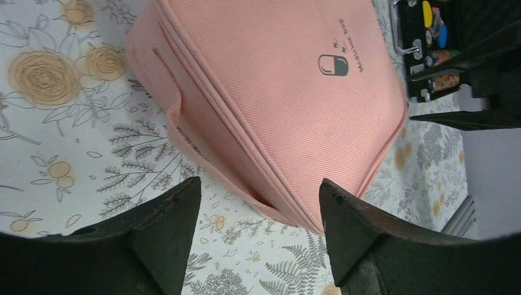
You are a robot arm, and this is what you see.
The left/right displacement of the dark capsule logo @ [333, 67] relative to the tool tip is 6.1 centimeters right.
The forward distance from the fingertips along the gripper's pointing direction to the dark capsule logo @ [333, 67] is 11.0 centimeters.
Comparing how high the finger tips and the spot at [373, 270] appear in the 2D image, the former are higher.
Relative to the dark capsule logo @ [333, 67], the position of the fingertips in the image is lower.
